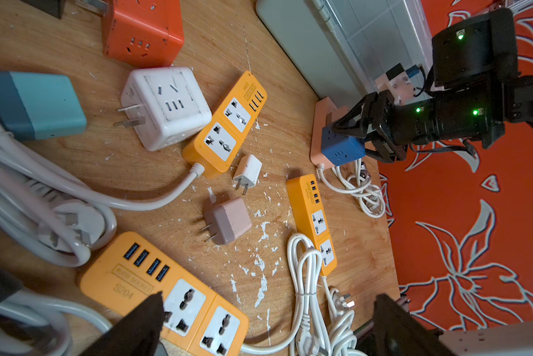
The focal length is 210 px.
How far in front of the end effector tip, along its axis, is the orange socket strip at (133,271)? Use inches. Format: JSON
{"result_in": 2.3}
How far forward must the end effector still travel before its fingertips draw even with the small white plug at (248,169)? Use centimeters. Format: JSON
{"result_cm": 19.7}
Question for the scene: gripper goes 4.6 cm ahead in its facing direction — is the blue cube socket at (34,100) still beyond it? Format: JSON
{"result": true}
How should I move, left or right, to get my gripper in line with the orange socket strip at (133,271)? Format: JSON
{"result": "left"}
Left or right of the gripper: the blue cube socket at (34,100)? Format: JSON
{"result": "left"}
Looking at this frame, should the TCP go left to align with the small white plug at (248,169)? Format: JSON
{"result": true}
